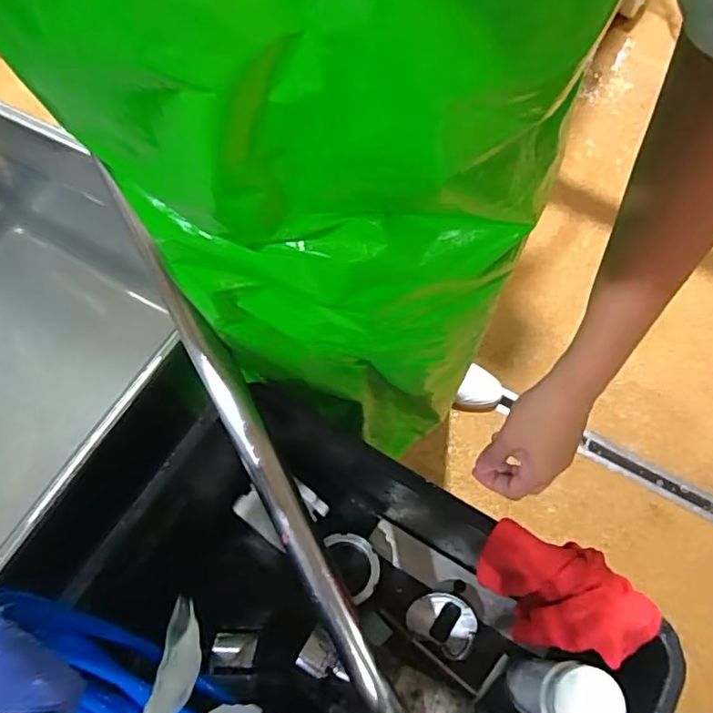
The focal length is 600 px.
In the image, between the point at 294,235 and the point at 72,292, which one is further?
the point at 72,292

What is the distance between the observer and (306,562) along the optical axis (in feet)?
1.946

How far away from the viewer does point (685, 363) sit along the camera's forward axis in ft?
4.519

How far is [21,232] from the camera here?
1159 millimetres

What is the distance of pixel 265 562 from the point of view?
78.4cm

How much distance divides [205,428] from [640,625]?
456mm

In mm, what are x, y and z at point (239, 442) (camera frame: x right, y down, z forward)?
(-114, 86, 602)

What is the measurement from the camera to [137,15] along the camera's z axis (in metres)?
0.206

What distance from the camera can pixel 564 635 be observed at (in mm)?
521

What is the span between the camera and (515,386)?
1.439m

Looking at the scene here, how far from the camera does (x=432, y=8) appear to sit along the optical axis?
0.203 meters

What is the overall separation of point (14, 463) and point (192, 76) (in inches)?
35.81

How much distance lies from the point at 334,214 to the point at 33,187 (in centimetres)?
104.5

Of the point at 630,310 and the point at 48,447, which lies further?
the point at 48,447

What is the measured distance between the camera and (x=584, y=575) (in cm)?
52.0

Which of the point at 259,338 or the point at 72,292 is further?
the point at 72,292

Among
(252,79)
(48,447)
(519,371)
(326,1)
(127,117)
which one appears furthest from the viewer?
(519,371)

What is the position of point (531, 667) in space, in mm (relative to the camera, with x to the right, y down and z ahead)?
(199, 354, 645)

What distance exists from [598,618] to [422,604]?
0.856 feet

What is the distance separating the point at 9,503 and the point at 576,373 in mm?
864

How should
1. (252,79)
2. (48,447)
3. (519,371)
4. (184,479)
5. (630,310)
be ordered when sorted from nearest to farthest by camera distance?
(252,79) < (630,310) < (184,479) < (48,447) < (519,371)

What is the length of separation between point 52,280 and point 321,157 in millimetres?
1020

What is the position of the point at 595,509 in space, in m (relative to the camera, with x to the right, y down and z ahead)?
(0.534, 0.342, 1.274)
